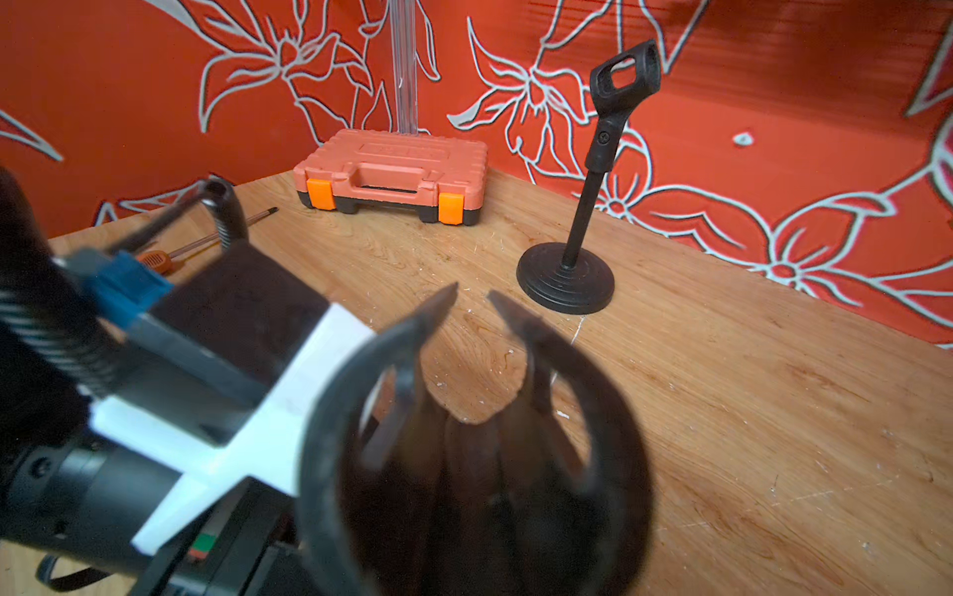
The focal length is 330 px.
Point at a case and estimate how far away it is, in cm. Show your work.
Position in the image: (392, 170)
Edge pixels: (297, 163), (485, 186)
Size in pixels = √((485 − 297)² + (186 − 163)²) = 189 px
Real size ≈ 27.0 cm
Depth = focal length × real size / size in pixels = 330 × 27.0 / 189 = 47.1 cm
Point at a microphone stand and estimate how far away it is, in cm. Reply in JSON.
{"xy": [566, 287], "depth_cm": 37.2}
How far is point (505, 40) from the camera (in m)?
0.572
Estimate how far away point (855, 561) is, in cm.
21.4
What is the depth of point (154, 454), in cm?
7.4
